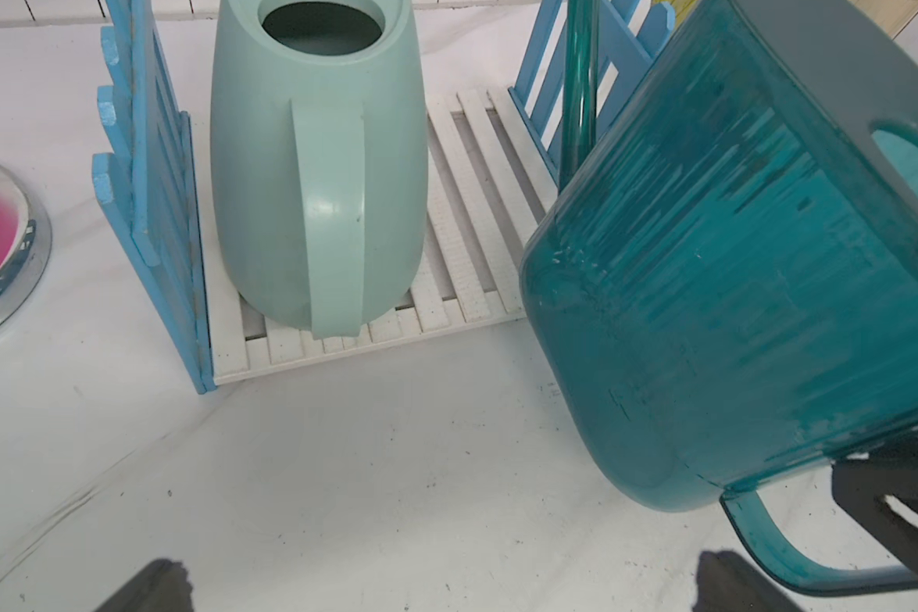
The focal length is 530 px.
- Is the dark teal container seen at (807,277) positioned less than 10 centimetres from the arm's fingertips?
(A) Yes
(B) No
- B
- How far must I push the gripper forward so the fingertips line up with the pale mint watering can?
(A) 16 centimetres
(B) 23 centimetres
- A
- Give me the side offset to the pale mint watering can, measured from the fingertips.
(A) 4 centimetres left
(B) 4 centimetres right
- A
- wrist cam: the pale mint watering can above or below the jaws' center line, how far
(A) 6 centimetres up
(B) 6 centimetres down
- A
